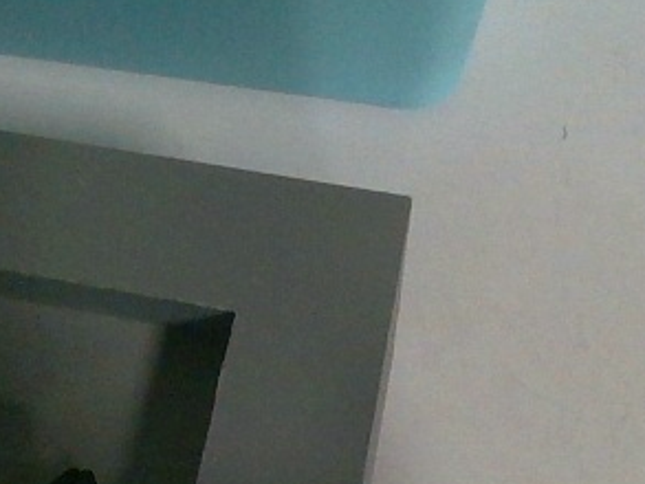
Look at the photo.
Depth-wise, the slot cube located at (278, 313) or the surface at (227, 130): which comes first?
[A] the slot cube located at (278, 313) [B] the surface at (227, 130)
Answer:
[A]
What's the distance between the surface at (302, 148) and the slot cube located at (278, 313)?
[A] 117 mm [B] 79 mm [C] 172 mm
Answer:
[A]
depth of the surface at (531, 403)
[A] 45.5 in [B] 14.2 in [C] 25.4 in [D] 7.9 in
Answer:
[D]
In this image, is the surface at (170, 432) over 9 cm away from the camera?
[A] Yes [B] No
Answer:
[A]
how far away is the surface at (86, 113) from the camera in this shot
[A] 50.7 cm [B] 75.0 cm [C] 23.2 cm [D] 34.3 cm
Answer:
[C]
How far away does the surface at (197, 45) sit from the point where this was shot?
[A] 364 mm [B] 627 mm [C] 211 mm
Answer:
[C]
